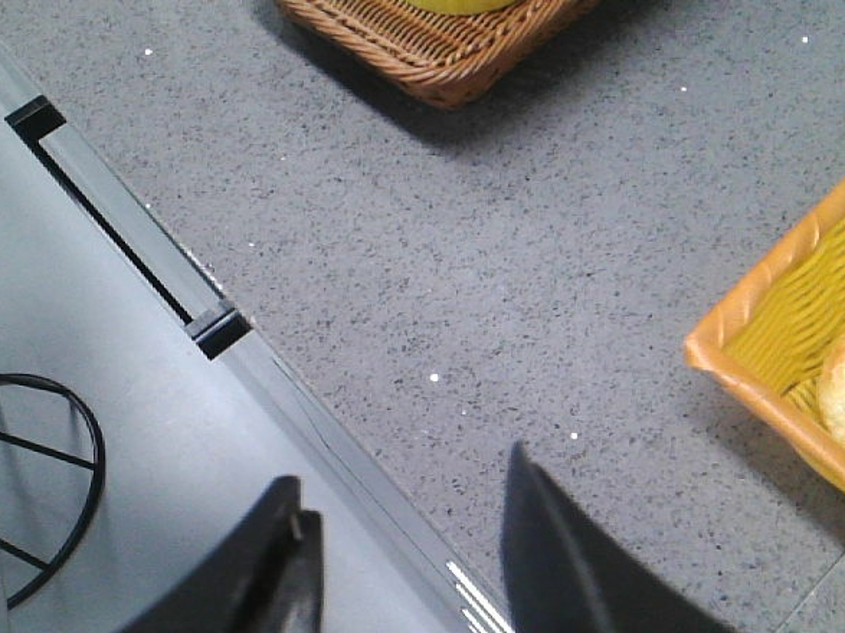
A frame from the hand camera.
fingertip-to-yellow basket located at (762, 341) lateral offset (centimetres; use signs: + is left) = -14.3
